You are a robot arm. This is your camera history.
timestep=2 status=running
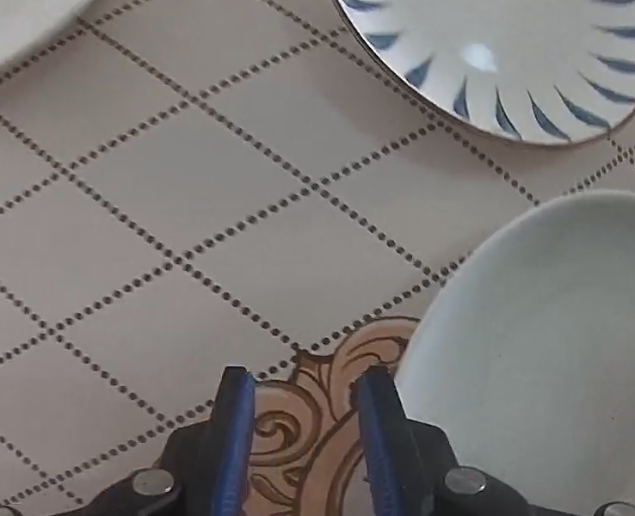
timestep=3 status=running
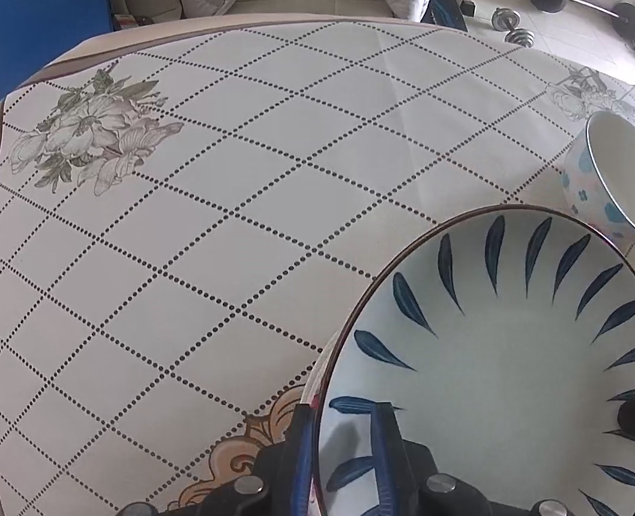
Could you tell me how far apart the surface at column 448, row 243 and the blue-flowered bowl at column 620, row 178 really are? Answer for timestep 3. 28.5 cm.
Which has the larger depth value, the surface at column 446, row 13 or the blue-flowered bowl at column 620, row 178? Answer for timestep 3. The surface at column 446, row 13.
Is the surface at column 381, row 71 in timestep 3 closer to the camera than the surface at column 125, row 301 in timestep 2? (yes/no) No.
